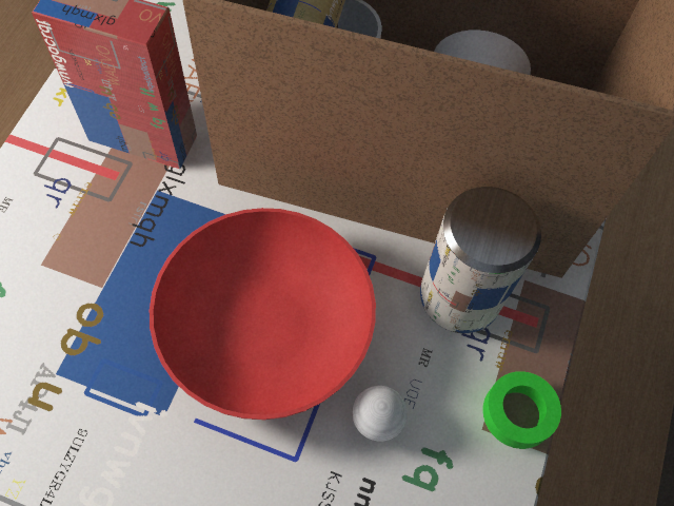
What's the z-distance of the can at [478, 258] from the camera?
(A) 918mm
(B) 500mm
(B) 500mm
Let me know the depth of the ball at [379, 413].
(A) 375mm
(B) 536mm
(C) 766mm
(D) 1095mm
(B) 536mm
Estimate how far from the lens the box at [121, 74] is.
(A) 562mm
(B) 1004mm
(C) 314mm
(A) 562mm
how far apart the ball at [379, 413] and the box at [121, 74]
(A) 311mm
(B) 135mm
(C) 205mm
(A) 311mm
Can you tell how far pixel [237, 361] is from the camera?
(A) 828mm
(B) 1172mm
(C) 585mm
(C) 585mm
